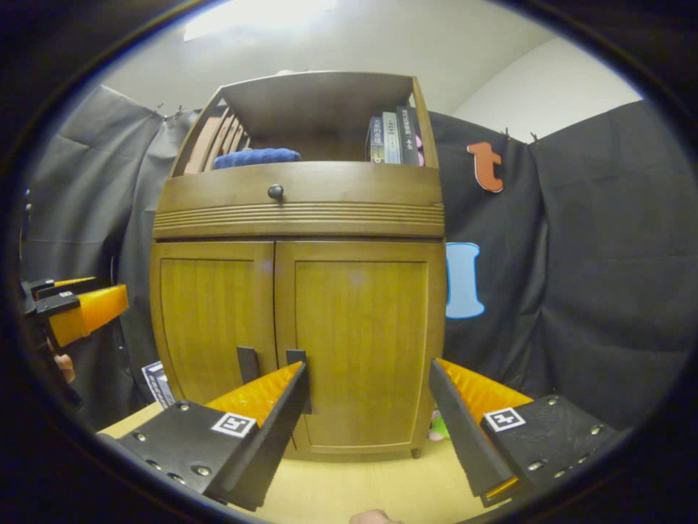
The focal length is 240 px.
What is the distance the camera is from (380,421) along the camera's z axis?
0.340 metres

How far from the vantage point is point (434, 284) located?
14.11 inches

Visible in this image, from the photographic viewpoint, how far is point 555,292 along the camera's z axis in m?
0.679

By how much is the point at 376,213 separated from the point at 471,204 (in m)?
0.768

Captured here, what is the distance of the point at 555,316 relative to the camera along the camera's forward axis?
2.147ft

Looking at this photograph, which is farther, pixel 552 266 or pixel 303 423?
pixel 552 266

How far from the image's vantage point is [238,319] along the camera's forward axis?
35.1 centimetres

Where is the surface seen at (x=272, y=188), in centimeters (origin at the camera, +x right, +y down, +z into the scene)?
(-12.7, -13.5, 35.2)

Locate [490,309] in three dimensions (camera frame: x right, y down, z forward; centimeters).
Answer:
(62.2, 23.8, 87.7)

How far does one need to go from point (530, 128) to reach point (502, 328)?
129.7 cm

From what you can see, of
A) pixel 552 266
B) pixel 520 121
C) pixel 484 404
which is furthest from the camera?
pixel 520 121

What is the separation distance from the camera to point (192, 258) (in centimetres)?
35.6

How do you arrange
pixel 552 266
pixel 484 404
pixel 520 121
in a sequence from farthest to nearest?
1. pixel 520 121
2. pixel 552 266
3. pixel 484 404

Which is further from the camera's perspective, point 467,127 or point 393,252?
point 467,127

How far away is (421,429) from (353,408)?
0.513ft

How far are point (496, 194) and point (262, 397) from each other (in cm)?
118.4

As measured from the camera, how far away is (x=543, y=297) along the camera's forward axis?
29.71 inches

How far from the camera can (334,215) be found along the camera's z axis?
1.190 feet

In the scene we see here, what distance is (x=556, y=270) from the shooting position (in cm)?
68.9

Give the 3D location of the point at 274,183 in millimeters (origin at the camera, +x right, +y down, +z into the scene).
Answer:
(-130, -152, 369)

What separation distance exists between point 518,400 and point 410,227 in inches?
12.61

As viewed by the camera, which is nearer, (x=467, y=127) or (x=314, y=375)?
(x=314, y=375)

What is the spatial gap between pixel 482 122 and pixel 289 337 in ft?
6.503
